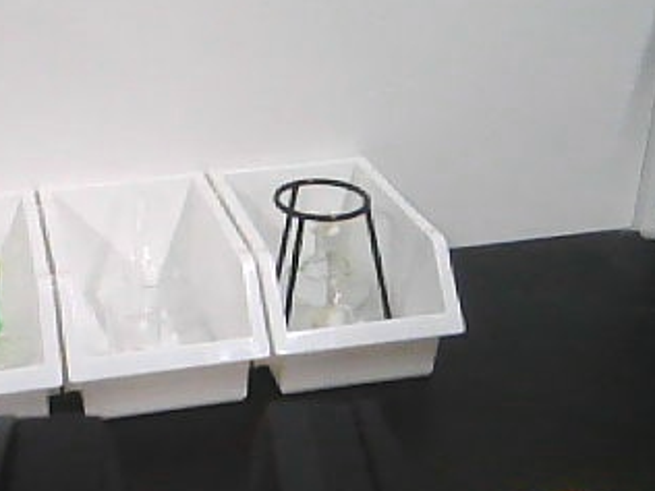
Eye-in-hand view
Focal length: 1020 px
Looking at this photo, what's the depth of the spot at pixel (57,183) in cm? Round it.
91 cm
camera to the spot at pixel (647,187) distance pls
[cm] Round it.
113 cm
How far off is the spot at pixel (71,88) from whoever took this picture in cm? Round it.
88 cm
So how far is the spot at pixel (189,42) from the spot at pixel (179,11) in cm? Round it.
3 cm
How far are the spot at pixel (57,183) and the spot at pixel (71,88) from each other in cm? Round it.
9 cm
What is the direct line distance between the spot at pixel (34,172) and the spot at pixel (647,187) in cm? Round it.
64 cm
